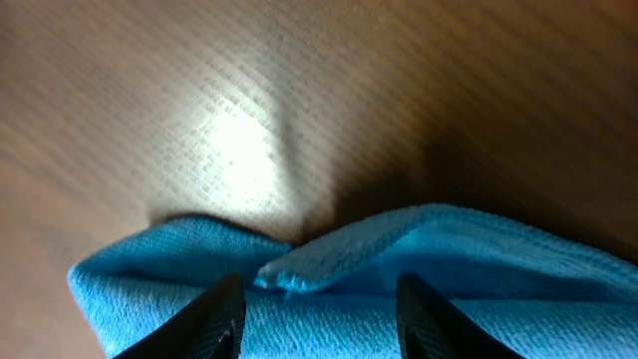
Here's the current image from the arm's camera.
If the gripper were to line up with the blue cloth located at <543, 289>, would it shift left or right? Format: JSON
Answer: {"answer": "right"}
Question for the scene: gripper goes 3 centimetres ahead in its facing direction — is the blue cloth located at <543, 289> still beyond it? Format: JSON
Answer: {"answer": false}
